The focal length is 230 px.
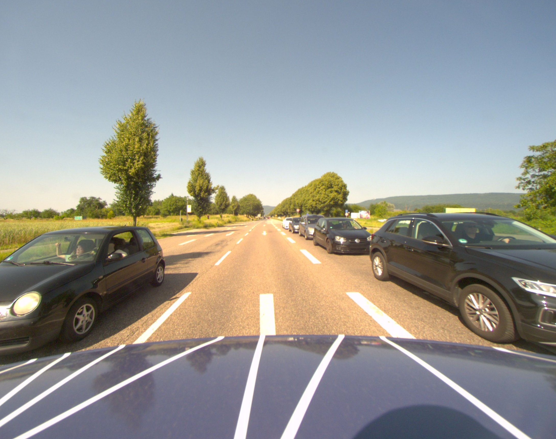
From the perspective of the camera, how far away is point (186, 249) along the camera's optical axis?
11.9 metres

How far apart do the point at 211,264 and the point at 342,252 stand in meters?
4.81

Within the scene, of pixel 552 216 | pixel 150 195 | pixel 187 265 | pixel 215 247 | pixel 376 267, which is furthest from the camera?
pixel 552 216

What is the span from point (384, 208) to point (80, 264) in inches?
3478

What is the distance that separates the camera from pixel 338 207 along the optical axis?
79077 millimetres

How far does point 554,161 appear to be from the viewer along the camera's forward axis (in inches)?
968

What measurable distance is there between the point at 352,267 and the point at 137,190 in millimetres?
17126

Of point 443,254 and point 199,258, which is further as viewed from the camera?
point 199,258

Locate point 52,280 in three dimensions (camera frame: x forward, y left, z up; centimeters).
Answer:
(290, 297, -81)

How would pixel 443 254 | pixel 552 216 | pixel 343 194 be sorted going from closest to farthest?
pixel 443 254, pixel 552 216, pixel 343 194

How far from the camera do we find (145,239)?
4998 mm

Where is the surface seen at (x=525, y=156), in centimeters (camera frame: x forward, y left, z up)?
(2728, -2698, 686)

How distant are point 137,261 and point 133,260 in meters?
0.84

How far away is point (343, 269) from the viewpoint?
7393mm

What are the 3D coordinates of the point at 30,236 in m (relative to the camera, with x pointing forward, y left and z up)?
(15.14, 17.17, -1.15)

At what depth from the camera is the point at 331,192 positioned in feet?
258

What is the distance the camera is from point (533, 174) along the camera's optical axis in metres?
26.4

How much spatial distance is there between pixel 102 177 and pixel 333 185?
2706 inches

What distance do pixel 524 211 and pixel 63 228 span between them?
143 ft

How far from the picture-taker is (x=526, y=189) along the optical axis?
27001mm

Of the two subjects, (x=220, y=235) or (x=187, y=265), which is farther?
(x=220, y=235)

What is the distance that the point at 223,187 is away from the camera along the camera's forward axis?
5876 centimetres

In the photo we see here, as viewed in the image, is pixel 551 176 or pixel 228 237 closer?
pixel 228 237
